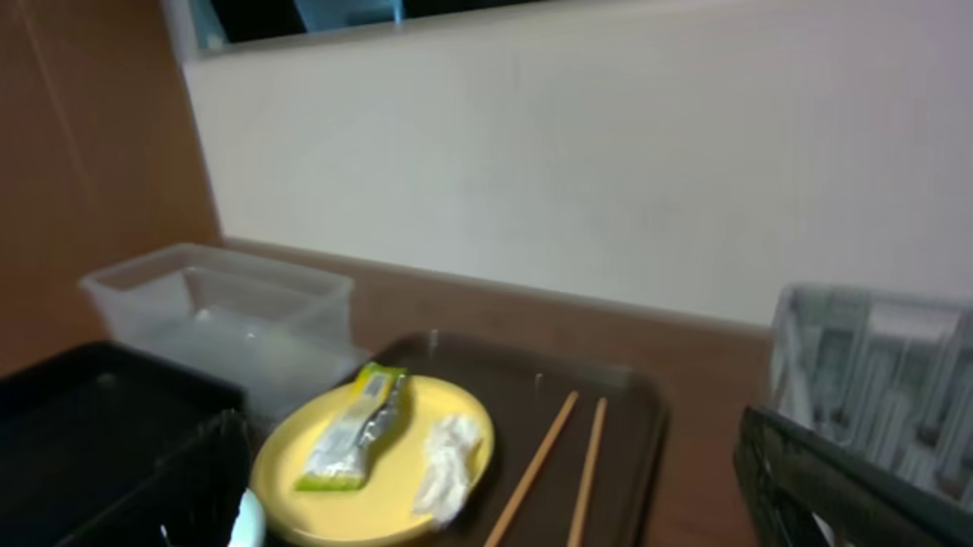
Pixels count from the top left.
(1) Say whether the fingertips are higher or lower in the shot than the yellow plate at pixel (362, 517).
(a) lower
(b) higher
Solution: b
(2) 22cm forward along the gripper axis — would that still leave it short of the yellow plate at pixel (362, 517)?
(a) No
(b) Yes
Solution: a
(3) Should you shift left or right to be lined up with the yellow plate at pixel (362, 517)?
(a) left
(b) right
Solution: a
